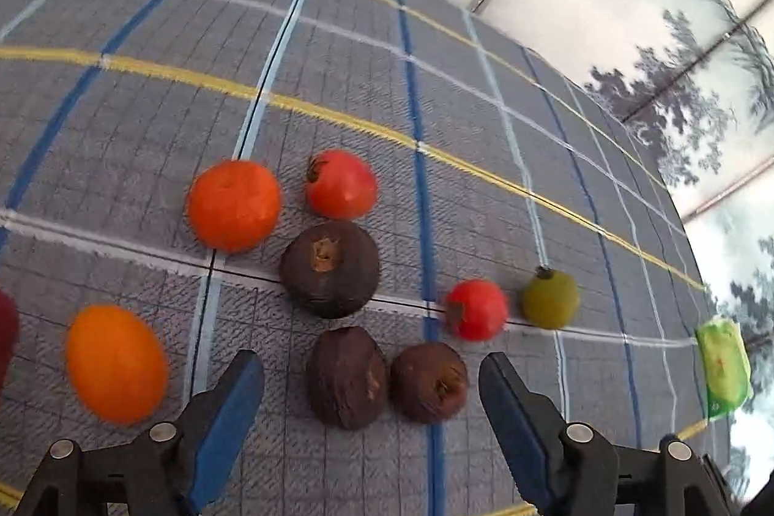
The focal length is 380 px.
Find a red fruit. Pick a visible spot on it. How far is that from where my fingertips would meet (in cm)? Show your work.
Where the fingertips would meet: at (369, 354), depth ≈ 13.1 cm
Red fruit: at (475, 305), depth ≈ 16.7 cm
Forward = object depth - fingertip depth = 16.7 - 13.1 = 3.6 cm
Right of the fingertips ≈ 4.9 cm
Down from the fingertips ≈ -1.2 cm
Straight-line distance = sqrt(forward^2 + right^2 + down^2) = sqrt(3.6^2 + 4.9^2 + (-1.2)^2) = 6.2 cm
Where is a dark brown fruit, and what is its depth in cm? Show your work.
Location: (329, 269)
Edges: (299, 302), (368, 233)
Apparent size = sqrt((368 - 299)^2 + (302 - 233)^2) = 98 px
Real size ≈ 3.8 cm
Distance = focal length * real size / apparent size = 380 * 3.8 / 98 = 14.7 cm
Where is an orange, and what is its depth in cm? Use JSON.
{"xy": [115, 357], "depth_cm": 8.8}
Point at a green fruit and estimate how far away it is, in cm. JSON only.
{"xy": [550, 299], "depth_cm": 19.2}
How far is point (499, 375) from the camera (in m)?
0.095
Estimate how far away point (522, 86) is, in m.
0.382
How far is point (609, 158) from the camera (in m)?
0.431
